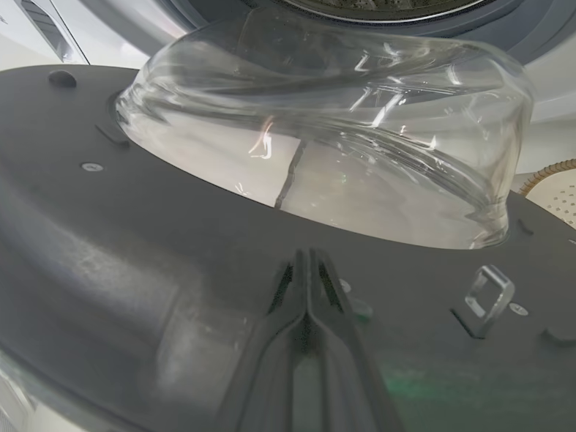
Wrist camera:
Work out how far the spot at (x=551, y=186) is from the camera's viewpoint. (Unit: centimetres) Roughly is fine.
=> Roughly 44 centimetres.
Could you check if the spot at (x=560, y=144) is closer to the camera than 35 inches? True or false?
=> True
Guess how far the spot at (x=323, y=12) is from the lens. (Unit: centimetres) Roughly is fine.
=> The camera is 38 centimetres from the spot at (x=323, y=12).
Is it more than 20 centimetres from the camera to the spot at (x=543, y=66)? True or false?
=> True
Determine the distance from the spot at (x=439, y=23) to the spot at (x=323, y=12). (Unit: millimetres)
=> I get 126 millimetres.
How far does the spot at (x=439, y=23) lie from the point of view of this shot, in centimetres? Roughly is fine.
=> I'd say 38 centimetres.
